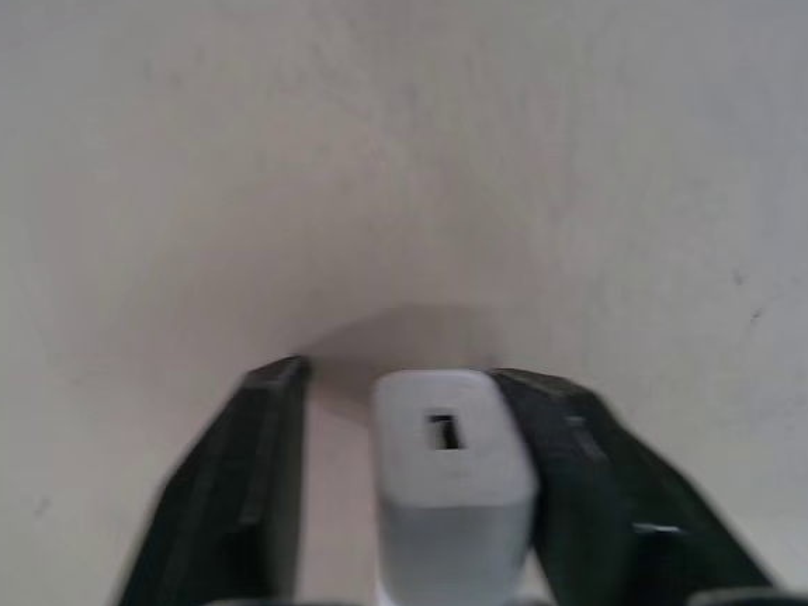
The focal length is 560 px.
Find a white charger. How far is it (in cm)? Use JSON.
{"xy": [454, 467], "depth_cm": 7.9}
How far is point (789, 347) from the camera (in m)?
0.11
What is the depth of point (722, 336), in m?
0.10
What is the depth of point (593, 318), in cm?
10.3
